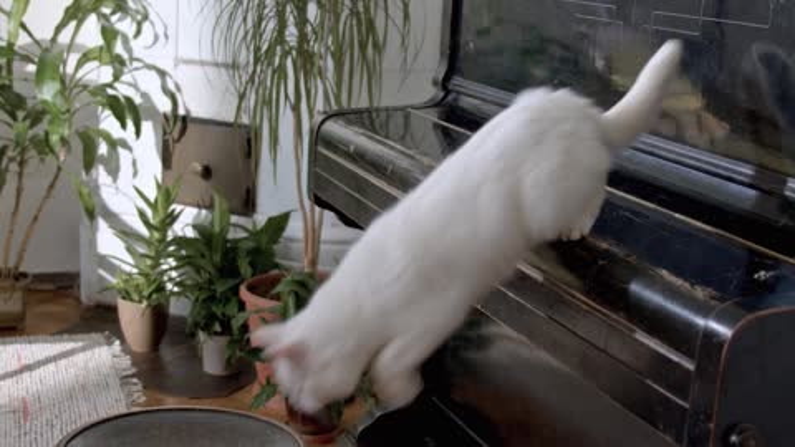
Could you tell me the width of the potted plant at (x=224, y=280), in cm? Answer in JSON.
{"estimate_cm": 22.5}

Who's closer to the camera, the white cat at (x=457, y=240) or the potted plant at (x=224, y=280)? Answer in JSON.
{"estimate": "white cat"}

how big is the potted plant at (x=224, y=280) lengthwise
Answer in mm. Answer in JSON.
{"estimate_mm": 404}

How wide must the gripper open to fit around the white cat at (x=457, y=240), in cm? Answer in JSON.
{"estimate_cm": 14.8}

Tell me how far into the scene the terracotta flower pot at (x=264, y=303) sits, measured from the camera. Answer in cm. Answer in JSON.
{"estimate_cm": 368.8}

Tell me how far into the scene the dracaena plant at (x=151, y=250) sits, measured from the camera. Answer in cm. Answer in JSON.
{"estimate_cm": 413.0}

